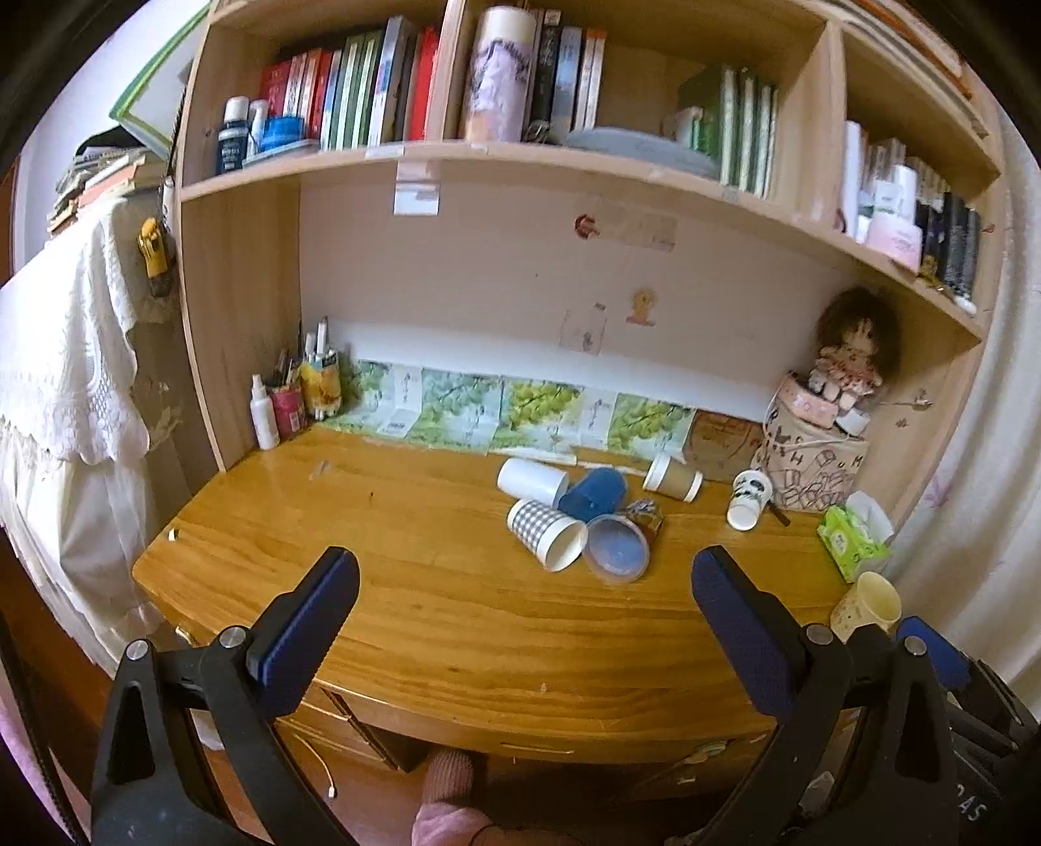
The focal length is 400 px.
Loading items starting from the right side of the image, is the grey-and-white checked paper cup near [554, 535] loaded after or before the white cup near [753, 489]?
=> after
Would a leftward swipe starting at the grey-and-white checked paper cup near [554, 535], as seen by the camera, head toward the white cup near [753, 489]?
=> no
